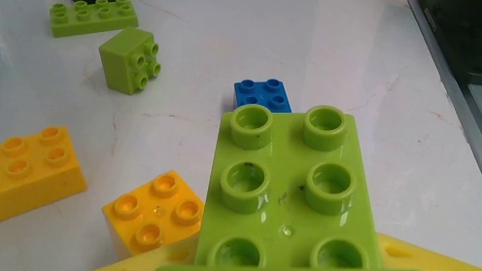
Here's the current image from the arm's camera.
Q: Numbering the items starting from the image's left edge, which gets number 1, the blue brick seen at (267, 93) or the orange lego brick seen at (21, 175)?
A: the orange lego brick
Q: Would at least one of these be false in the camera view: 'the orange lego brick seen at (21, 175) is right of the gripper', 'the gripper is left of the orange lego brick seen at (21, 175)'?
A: yes
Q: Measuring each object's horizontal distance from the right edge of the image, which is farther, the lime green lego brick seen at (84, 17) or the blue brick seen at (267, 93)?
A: the lime green lego brick
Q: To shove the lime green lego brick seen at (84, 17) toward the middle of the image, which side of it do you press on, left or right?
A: left
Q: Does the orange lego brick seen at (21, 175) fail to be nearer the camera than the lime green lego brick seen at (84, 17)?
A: no
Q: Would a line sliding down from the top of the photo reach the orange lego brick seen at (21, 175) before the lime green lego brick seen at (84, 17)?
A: no
